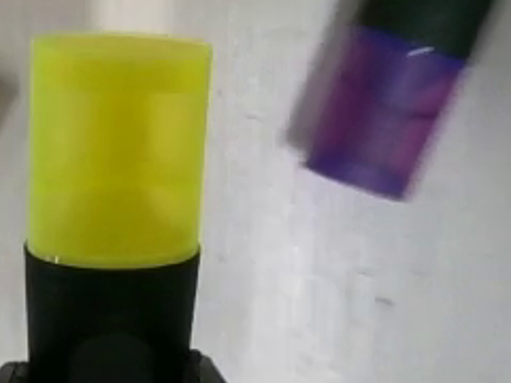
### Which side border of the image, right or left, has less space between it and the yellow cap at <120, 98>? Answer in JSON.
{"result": "left"}

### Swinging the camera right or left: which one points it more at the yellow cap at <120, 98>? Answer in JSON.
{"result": "left"}

